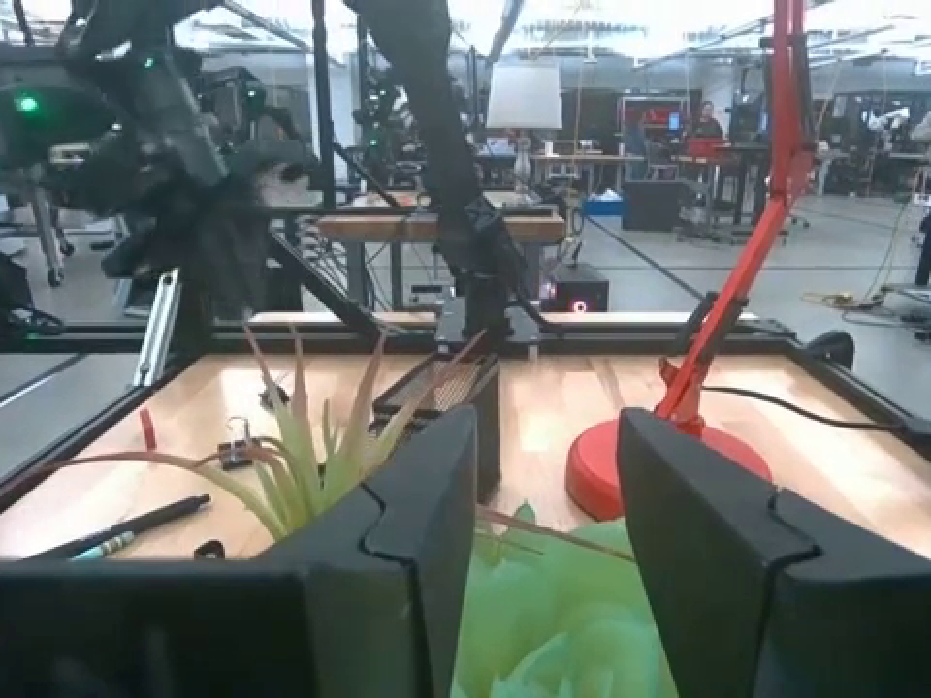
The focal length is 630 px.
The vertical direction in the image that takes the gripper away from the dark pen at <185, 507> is up.
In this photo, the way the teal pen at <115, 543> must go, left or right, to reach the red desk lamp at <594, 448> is right.
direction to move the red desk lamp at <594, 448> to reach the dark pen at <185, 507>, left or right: left
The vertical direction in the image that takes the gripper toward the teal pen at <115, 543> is down.
